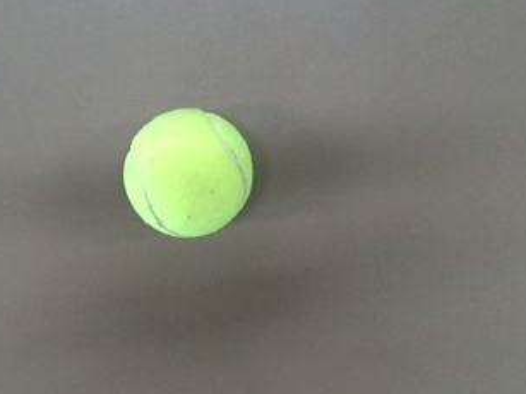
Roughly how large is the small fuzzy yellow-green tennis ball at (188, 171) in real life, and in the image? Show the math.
Actual size ≈ 6.5 cm
Opposite edges: (188, 108), (188, 237)
Apparent size = 237 − 108 = 129 px
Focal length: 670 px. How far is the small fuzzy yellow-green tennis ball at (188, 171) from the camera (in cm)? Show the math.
Distance = focal length × actual size / apparent size = 670 × 6.5 / 129 = 33.8 cm
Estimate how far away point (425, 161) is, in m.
0.363
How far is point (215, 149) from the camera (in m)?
0.322
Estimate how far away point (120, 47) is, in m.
0.351
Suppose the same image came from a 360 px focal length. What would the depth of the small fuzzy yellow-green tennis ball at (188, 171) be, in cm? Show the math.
Distance = focal length × actual size / apparent size = 360 × 6.5 / 129 = 18.1 cm
